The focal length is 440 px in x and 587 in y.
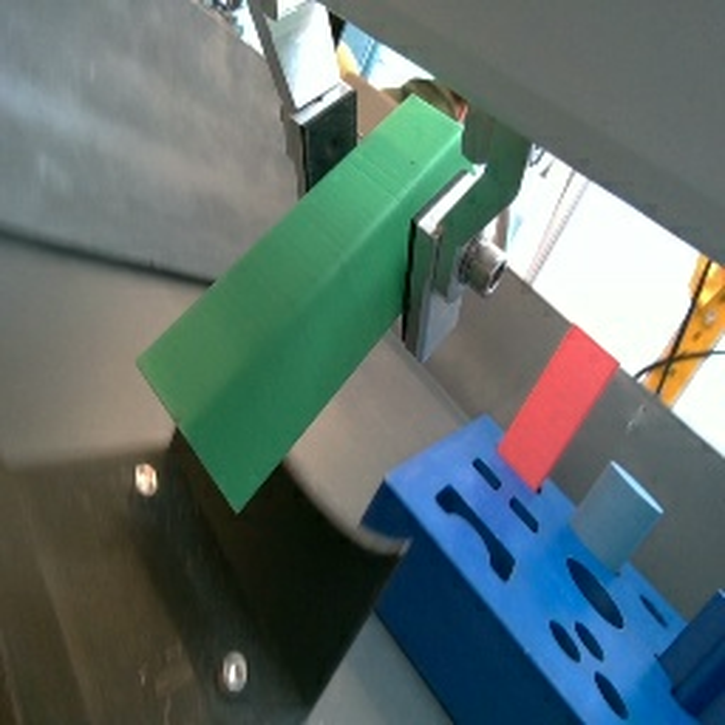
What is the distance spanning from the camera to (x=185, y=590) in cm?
17.7

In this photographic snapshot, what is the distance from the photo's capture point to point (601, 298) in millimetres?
2072

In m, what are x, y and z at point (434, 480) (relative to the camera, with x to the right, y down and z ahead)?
(0.049, 0.054, 0.268)

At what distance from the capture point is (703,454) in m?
0.46

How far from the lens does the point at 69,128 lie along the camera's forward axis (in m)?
0.30

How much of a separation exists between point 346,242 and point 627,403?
0.50 m

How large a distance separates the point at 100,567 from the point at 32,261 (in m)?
0.18

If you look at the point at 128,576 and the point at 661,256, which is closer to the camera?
the point at 128,576

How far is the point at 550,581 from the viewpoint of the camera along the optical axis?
26.6cm

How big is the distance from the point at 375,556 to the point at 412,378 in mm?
406

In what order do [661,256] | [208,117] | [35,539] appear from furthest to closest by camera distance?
[661,256]
[208,117]
[35,539]

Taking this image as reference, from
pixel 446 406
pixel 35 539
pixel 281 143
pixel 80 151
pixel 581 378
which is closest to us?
pixel 35 539

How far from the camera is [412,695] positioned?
0.22 meters

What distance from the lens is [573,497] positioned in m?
0.50

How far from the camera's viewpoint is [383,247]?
11.9cm

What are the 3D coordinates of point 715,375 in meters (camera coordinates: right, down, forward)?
(1.530, 0.041, 1.856)

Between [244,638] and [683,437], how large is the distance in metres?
0.49

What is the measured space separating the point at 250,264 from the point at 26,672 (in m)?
0.10

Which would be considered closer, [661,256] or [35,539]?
[35,539]

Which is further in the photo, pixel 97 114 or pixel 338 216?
pixel 97 114

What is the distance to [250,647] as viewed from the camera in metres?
0.18

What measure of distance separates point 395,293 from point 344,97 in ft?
0.16

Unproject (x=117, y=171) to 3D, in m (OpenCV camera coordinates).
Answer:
(-0.178, -0.108, 0.330)
